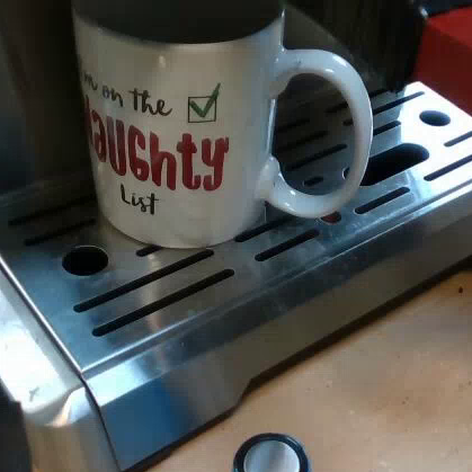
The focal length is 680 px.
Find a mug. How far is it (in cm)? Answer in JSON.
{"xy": [178, 92], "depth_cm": 24.4}
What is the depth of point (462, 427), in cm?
31.1
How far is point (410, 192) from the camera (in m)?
0.341
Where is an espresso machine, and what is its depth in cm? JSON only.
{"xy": [126, 344], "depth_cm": 25.7}
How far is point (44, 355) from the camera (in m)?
0.253
